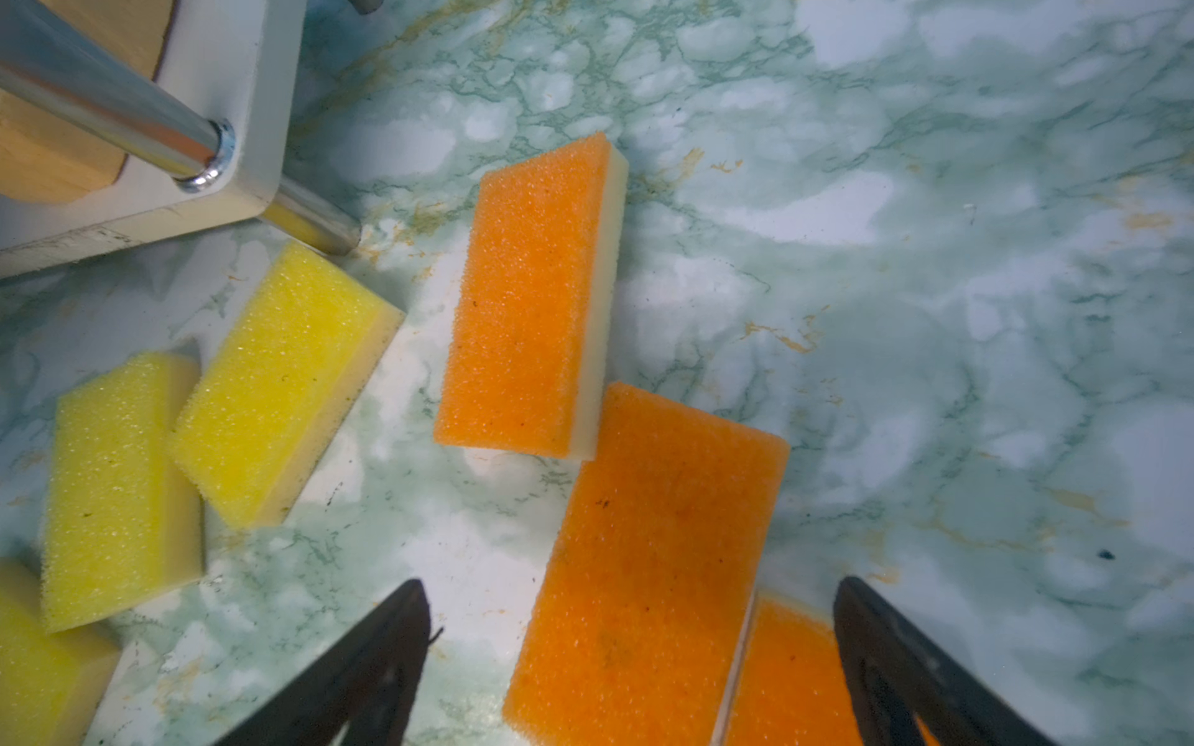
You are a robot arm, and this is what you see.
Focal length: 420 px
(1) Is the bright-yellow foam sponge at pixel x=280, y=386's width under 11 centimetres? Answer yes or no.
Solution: Yes.
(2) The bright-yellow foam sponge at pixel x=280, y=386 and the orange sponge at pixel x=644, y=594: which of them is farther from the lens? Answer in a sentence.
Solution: Between the bright-yellow foam sponge at pixel x=280, y=386 and the orange sponge at pixel x=644, y=594, the greater distance from the camera belongs to the bright-yellow foam sponge.
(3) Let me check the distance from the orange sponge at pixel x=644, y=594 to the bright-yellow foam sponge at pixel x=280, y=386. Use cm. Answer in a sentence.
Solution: The estimated distance from the bright-yellow foam sponge at pixel x=280, y=386 to the orange sponge at pixel x=644, y=594 is 18.7 centimetres.
